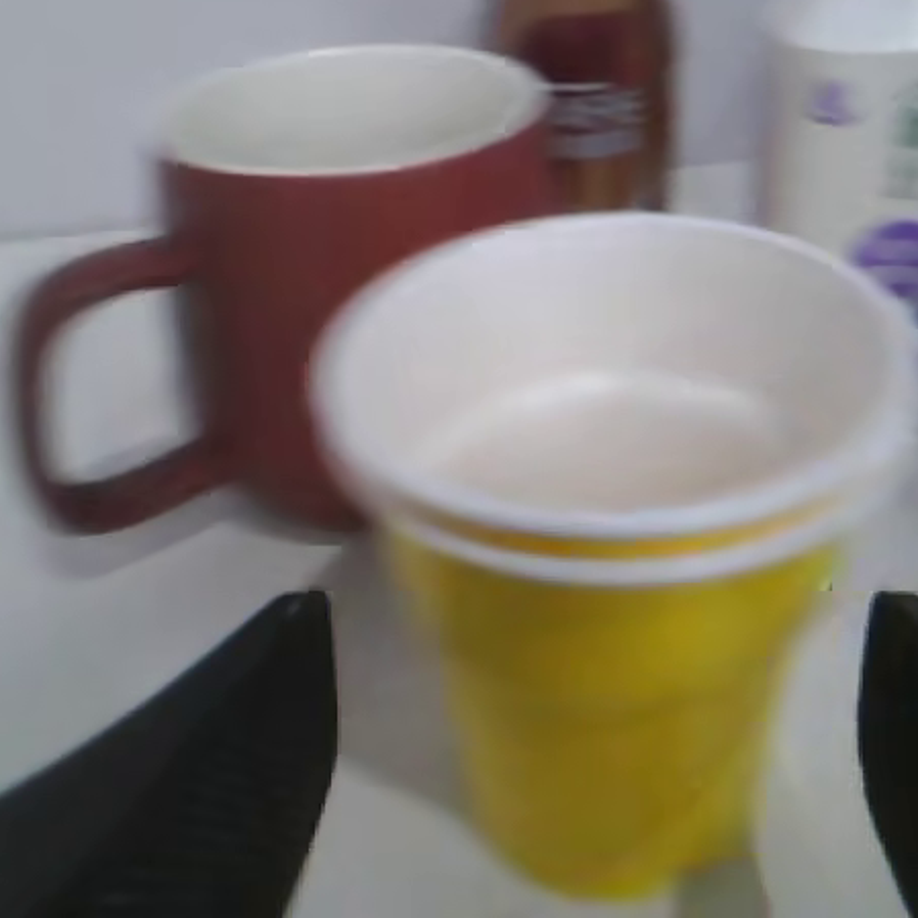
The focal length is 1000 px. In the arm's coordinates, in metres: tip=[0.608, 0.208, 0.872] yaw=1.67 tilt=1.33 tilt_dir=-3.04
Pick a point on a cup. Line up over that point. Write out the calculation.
Cup: at (612, 553)
Spot straight below the gripper: (589, 755)
Offset right in the image ~ 0.002 m
Offset up in the image ~ -0.007 m (as if seen from straight overhead; perspective puts the point's pixel above the landing spot)
Image right, in the arm's axes = (cos(yaw), sin(yaw)) = (cos(1.67), sin(1.67)) = (-0.099, 0.995)
Image up, in the arm's axes = (-sin(yaw), cos(yaw)) = (-0.995, -0.099)
Move = offset right * image right + offset up * image up = 0.002 * (-0.099, 0.995) + (-0.007) * (-0.995, -0.099) = (0.007, 0.003) m
Goal = tip + move = (0.608, 0.208) + (0.007, 0.003) = (0.615, 0.211) m
Length of the move = sqrt(0.007**2 + 0.003**2) = 0.008 m
Lined up before moving (within 0.02 m)? 0.008 < 0.02, so yes
